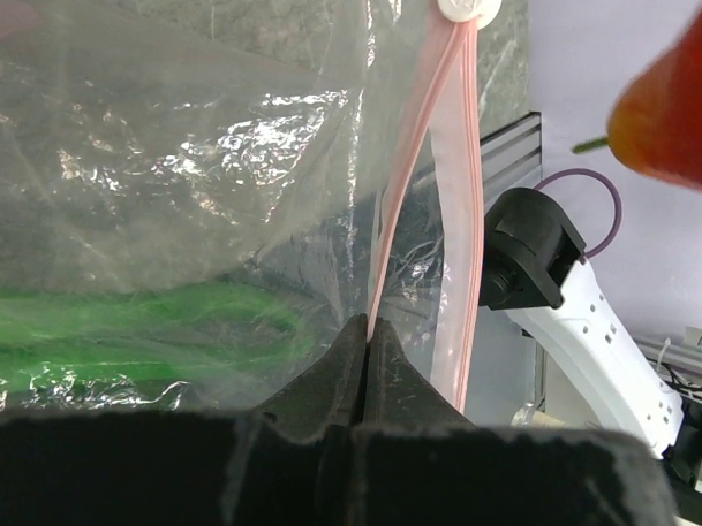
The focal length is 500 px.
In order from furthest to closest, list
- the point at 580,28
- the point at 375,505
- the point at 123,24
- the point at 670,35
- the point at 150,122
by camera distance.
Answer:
the point at 580,28, the point at 670,35, the point at 150,122, the point at 123,24, the point at 375,505

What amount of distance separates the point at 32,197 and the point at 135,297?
0.256ft

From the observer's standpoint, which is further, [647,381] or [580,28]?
[580,28]

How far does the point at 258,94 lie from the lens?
32.8 cm

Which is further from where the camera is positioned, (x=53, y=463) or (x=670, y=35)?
(x=670, y=35)

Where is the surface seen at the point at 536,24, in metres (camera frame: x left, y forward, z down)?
(-0.213, 0.552, -0.273)

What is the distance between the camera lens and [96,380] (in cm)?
28.2

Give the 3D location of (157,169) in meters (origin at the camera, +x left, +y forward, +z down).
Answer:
(0.107, 0.289, -0.052)

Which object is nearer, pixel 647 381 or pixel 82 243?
pixel 82 243

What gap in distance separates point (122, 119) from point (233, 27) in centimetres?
8.6

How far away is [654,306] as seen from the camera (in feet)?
2.038

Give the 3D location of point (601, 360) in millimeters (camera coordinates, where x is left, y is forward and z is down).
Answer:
(-192, 362, 75)

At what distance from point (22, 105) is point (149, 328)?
134mm

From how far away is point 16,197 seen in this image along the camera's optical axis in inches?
9.45

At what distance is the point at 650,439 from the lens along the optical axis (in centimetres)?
38.3

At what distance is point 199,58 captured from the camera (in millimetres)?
286

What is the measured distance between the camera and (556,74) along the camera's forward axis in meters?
0.567

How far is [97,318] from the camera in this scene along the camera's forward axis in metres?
0.284

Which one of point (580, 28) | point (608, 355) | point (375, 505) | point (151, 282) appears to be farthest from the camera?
point (580, 28)

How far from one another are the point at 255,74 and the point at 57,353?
0.195 meters

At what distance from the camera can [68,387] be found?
0.272 meters

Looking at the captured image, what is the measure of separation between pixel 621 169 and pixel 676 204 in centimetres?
7.2

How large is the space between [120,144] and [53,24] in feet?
0.191
